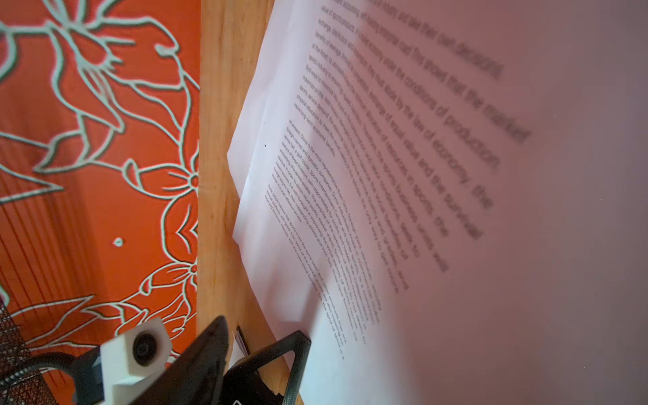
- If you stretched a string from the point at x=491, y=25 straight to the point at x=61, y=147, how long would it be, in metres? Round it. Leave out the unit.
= 0.49
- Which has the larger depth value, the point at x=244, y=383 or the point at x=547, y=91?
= point at x=244, y=383
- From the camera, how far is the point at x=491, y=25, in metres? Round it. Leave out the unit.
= 0.08
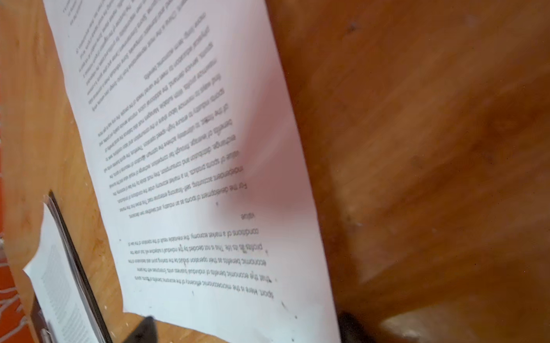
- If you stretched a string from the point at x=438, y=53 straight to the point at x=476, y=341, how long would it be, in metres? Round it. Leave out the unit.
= 0.07
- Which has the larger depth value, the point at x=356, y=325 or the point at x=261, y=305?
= point at x=261, y=305
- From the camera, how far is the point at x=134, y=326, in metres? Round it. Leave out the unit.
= 0.21
